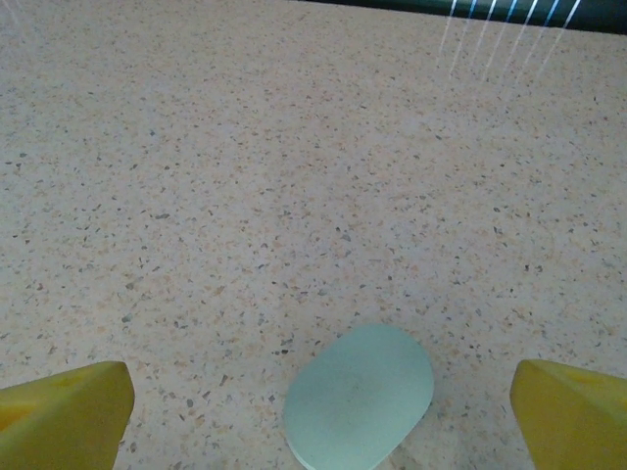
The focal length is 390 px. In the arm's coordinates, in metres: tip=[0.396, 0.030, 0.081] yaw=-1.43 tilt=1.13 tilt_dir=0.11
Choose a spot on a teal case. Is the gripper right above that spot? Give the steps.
Teal case: at (361, 397)
Where the gripper would land: (314, 425)
Gap right in the image ≈ 0.016 m
Gap up in the image ≈ 0.009 m
Image right, in the arm's axes = (cos(yaw), sin(yaw)) = (cos(-1.43), sin(-1.43)) = (0.140, -0.990)
Image up, in the arm's axes = (-sin(yaw), cos(yaw)) = (0.990, 0.140)
Move = gap right × image right + gap up × image up = 0.016 × (0.140, -0.990) + 0.009 × (0.990, 0.140) = (0.011, -0.015) m
New position = tip + move = (0.396, 0.030) + (0.011, -0.015) = (0.407, 0.015) m
Distance to move = √(0.011² + (-0.015)²) = 0.019 m
Lined up (within 0.02 m)? 0.019 < 0.02, so yes
